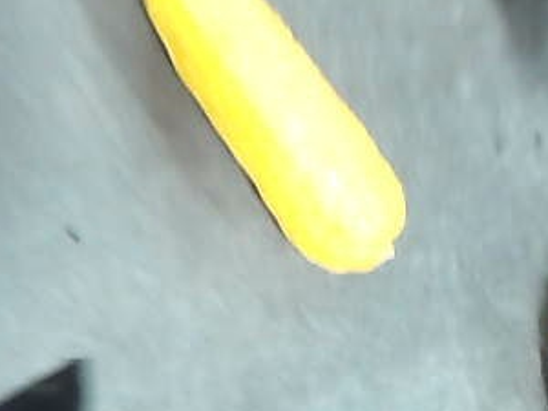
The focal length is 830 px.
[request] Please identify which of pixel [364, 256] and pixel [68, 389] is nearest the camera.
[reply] pixel [68, 389]
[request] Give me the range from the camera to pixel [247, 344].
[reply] That's 11.8 inches.
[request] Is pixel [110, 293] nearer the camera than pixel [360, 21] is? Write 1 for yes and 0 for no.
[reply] 1
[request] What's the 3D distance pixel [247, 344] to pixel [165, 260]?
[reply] Somewhere around 1.7 inches.
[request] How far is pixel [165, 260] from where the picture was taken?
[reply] Depth: 11.5 inches.
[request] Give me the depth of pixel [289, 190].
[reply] The depth is 11.1 inches.
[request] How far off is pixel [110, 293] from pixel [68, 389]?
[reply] About 6.2 inches.
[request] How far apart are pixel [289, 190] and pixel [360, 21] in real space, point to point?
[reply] Straight line: 4.0 inches.
